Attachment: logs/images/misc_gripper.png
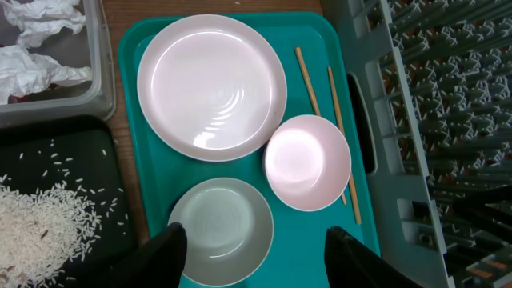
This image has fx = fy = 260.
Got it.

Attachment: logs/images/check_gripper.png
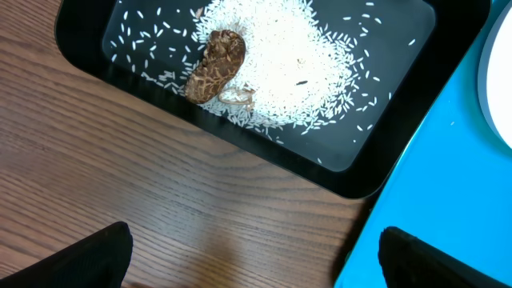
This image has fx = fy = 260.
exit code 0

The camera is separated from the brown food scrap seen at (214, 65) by 0.200 m.
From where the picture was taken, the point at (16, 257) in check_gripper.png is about 0.262 m away.
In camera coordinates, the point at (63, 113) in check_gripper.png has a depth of 0.231 m.
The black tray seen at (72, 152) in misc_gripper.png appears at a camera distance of 0.295 m.
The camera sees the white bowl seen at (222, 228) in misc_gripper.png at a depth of 0.329 m.
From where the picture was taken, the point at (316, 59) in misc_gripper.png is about 0.387 m away.
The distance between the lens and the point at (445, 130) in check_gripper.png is 0.245 m.
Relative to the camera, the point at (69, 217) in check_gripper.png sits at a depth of 0.254 m.
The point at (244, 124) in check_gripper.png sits 0.237 m from the camera.
